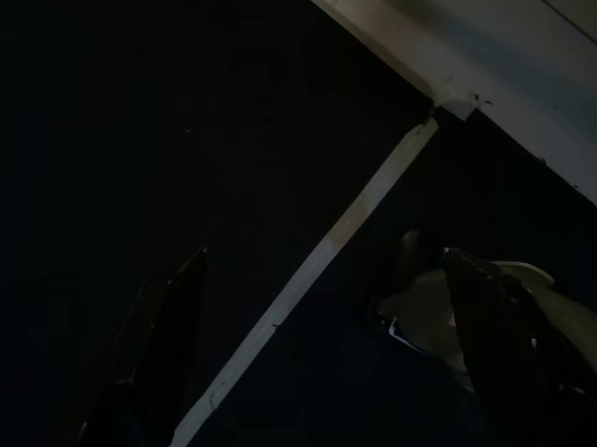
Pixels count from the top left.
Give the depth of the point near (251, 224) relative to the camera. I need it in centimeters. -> Roughly 68.0 cm
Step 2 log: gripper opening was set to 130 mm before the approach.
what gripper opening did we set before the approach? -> 130 mm
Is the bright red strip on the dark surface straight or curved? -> It's roughly straight, but pale whitish, not red.
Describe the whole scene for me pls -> The shot is very dark, with a near-black surface filling most of the frame and a long pale strip crossing it diagonally. Dark gripper fingers come in from the bottom left and bottom right, and a pale, rounded object is partly hidden behind the right one. A light panel or ledge with some worn spots cuts across the top right corner.
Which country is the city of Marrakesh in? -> Marrakesh is in Morocco.
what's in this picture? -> A dim gripper-camera view of a dark surface with a pale strip running diagonally across it, a light-coloured edge at the top right and a partly hidden pale object at the lower right.
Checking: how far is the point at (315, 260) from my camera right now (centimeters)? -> Roughly 69.1 cm
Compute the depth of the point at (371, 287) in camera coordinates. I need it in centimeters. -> Roughly 69.0 cm
